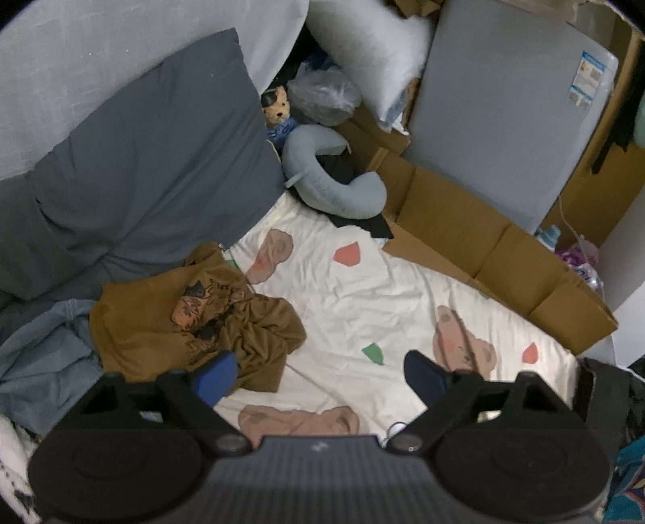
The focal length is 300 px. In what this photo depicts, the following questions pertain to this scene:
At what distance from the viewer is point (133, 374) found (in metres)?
0.359

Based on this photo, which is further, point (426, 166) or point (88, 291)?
point (426, 166)

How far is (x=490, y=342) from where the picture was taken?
2.127 feet

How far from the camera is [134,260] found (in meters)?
0.471

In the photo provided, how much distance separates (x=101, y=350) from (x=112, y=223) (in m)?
0.207

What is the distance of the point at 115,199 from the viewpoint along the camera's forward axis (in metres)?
0.390

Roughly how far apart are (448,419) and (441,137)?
79.1 centimetres

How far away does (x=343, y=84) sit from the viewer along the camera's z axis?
61.4 cm

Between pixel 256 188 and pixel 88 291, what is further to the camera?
pixel 256 188

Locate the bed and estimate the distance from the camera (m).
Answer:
(363, 290), 0.681 m

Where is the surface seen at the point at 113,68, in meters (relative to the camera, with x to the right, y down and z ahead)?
(-0.352, -0.367, 0.313)

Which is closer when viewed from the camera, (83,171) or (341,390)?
(83,171)

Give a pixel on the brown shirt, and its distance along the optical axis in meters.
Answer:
[193, 322], 0.480 meters

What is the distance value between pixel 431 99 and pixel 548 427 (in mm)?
802

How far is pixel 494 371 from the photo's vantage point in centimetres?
60.0

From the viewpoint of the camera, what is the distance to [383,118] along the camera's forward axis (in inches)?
25.44

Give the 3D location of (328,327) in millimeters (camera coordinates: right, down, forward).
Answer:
(19, 93, 619)

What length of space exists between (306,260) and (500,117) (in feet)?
1.958

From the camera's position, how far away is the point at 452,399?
0.076 meters
